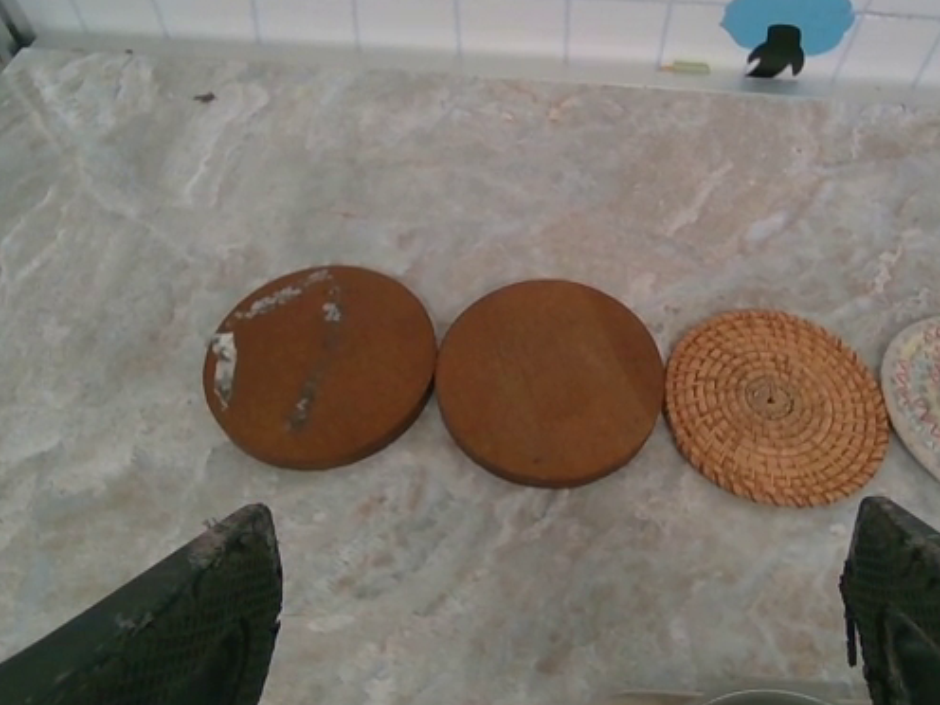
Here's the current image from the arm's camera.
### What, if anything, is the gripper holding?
The gripper is not holding anything.

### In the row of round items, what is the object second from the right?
It is a round woven mat that looks like rattan or wicker.

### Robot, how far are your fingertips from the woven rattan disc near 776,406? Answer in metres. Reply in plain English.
0.281 metres away.

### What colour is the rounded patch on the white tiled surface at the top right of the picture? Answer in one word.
Blue

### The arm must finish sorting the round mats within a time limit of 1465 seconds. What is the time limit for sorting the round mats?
The time limit is 1465 seconds.

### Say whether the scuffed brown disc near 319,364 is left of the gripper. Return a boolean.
True

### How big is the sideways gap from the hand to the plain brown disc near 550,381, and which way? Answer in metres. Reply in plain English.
From here, 0.004 metres to the left.

